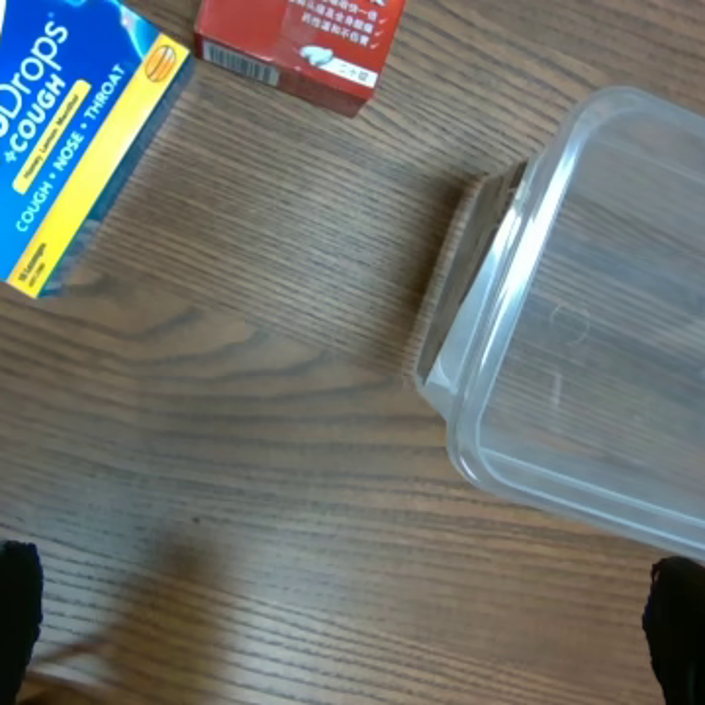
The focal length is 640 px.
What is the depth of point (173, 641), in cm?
29.8
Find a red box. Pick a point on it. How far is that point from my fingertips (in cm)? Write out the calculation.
Where the fingertips would meet: at (335, 580), depth ~ 9.5 cm
Red box: at (306, 46), depth ~ 24.1 cm
Ahead = object depth - fingertip depth = 24.1 - 9.5 = 14.6 cm
Right of the fingertips ~ -1.2 cm
Down from the fingertips ~ -15.1 cm
Total distance = sqrt(ahead**2 + right**2 + down**2) = sqrt(14.6**2 + (-1.2)**2 + (-15.1)**2) = 21.0 cm
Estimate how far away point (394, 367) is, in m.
0.295
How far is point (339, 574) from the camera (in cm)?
30.6
